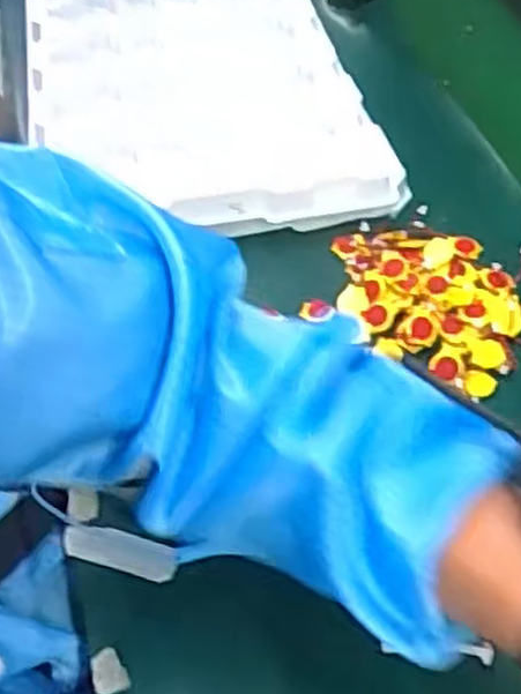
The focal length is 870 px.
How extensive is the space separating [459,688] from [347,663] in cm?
5.4

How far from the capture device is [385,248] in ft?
1.97

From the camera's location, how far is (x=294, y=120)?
0.67 m

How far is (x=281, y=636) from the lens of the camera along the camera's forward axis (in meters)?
0.44

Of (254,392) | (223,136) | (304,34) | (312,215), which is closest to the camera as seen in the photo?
(254,392)

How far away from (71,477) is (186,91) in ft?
1.39

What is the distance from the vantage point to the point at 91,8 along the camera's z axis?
2.643 ft

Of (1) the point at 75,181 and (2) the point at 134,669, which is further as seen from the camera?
(2) the point at 134,669

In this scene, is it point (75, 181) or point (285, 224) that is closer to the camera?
point (75, 181)

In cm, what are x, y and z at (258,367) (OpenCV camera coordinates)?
(-0.1, 0.8, 34.7)

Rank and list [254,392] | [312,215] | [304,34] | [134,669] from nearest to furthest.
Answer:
1. [254,392]
2. [134,669]
3. [312,215]
4. [304,34]

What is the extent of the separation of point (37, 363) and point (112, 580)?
193mm

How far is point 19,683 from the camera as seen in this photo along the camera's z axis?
511mm

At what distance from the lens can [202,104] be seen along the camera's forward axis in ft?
2.35

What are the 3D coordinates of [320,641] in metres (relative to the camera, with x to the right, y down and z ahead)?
(0.030, 0.145, 0.434)

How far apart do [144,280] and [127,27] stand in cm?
53.2

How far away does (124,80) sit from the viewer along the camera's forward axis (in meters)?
0.74

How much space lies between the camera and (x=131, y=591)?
18.01 inches

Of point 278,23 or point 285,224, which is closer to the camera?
point 285,224

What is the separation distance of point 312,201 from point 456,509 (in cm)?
33.2

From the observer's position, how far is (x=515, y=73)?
2.634 feet

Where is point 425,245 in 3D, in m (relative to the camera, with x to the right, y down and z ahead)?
(0.114, -0.070, 0.593)

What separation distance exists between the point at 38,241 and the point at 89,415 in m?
0.07
